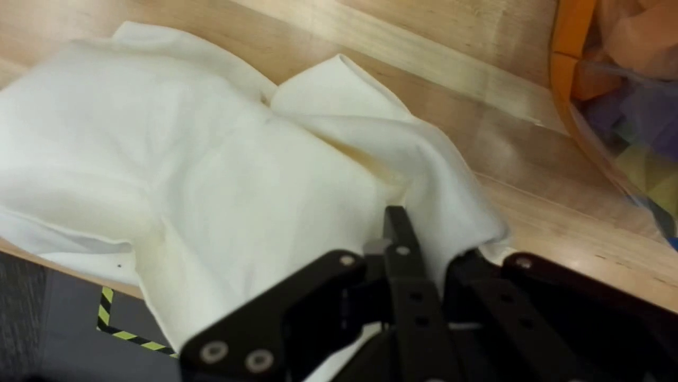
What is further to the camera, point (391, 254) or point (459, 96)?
point (459, 96)

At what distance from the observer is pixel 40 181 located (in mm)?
217

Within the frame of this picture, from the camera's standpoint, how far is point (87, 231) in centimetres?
21.6

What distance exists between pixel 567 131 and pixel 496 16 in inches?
4.22

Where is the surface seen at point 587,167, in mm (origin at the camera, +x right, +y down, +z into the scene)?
(201, -19, 316)

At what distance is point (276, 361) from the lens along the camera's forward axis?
0.084 m

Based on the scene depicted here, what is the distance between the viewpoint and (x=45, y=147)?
0.215m

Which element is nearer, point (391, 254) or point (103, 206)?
point (391, 254)

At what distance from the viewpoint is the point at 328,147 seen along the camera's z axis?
0.619ft

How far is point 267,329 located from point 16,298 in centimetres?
222.9

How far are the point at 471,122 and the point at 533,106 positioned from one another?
0.047 m

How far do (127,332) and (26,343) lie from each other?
1.717 ft

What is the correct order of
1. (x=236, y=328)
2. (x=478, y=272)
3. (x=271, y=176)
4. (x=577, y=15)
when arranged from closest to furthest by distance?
(x=236, y=328), (x=478, y=272), (x=271, y=176), (x=577, y=15)

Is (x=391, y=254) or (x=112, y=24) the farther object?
(x=112, y=24)

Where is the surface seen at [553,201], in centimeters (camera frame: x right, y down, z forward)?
(18.2, 0.9, 33.0)

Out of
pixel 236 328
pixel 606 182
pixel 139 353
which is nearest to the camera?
pixel 236 328

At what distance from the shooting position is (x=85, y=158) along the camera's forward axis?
0.712 ft

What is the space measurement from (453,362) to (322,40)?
26.3 centimetres

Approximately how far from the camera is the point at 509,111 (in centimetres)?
30.2

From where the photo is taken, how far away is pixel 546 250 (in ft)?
1.143

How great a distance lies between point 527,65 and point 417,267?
23.5cm

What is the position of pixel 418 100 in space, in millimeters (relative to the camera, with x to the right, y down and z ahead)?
(61, -70, 302)

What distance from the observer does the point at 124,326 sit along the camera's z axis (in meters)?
1.765
